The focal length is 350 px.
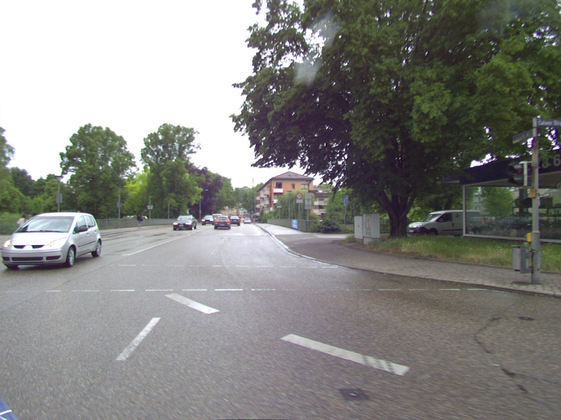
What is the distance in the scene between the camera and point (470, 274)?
9.07 meters

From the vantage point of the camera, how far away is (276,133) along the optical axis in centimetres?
1451

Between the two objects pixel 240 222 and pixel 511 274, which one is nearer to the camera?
pixel 511 274

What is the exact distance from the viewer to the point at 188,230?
92.0ft

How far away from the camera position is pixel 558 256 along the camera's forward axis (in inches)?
402

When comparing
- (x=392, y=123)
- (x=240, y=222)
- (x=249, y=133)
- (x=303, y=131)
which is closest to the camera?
(x=392, y=123)

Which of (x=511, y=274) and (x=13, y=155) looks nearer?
(x=511, y=274)

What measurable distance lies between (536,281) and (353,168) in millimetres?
10034

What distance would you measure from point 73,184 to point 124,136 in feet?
54.2

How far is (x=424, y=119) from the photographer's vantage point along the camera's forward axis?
11.0m

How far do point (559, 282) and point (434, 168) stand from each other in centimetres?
958

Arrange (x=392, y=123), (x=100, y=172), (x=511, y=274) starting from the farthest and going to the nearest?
(x=100, y=172)
(x=392, y=123)
(x=511, y=274)

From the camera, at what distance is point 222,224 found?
35.4 m

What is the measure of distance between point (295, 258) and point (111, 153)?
67.2m

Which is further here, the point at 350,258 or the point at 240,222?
the point at 240,222

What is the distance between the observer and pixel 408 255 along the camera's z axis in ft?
41.1

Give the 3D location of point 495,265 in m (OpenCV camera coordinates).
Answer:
(6.06, 1.52, 10.45)

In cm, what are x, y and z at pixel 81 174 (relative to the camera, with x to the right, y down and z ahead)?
(-3914, -683, 6610)

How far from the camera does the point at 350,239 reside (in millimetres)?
18281

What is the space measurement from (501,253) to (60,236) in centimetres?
1342

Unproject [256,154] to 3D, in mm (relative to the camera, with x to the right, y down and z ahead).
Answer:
(-1209, -2648, 16953)

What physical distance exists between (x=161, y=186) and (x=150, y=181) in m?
2.76

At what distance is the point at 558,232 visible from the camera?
18599mm
